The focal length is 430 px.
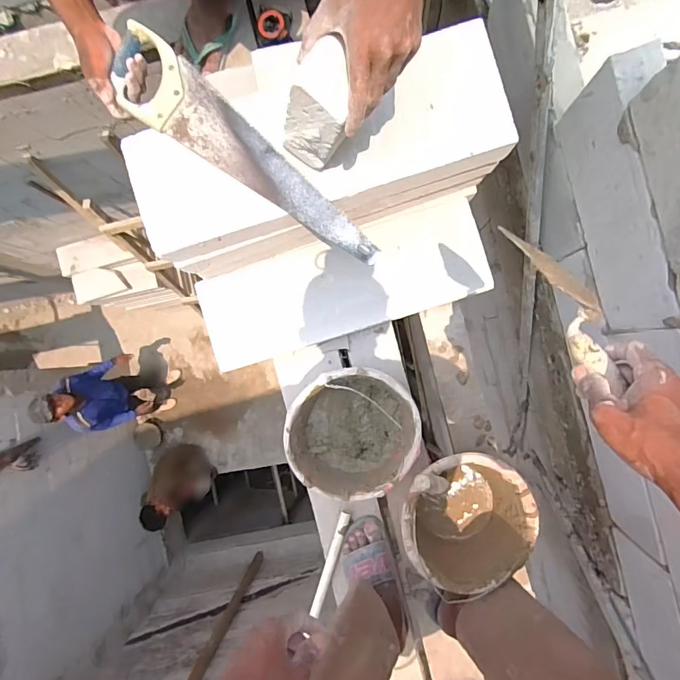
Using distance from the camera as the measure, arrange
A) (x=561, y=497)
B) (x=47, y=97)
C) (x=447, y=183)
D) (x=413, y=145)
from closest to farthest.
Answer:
1. (x=413, y=145)
2. (x=447, y=183)
3. (x=561, y=497)
4. (x=47, y=97)

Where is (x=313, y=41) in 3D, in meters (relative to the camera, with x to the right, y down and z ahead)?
(-0.029, -0.324, 0.471)

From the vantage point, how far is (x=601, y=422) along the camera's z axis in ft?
1.334

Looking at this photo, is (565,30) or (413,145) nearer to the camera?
(413,145)

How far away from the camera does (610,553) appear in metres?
1.039

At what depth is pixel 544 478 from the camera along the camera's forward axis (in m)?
1.357

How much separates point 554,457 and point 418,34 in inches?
46.01

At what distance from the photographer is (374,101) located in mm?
488

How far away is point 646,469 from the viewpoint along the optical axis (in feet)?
1.244

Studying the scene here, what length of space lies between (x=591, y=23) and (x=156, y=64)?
987mm

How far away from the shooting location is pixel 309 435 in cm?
91.2

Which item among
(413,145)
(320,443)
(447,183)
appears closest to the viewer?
(413,145)

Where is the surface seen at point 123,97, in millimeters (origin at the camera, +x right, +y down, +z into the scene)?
(-346, -389, 696)

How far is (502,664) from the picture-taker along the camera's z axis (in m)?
0.690

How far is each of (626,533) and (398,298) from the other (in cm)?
70.2

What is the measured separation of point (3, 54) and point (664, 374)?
158.9cm

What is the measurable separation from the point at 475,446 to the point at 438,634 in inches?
16.78

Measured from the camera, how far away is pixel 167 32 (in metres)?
1.043

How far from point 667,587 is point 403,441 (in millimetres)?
567

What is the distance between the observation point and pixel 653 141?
579mm

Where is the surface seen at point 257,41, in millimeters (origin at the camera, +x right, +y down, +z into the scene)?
(-194, -702, 1022)

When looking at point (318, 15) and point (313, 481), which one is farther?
point (313, 481)

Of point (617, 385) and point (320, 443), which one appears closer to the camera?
point (617, 385)
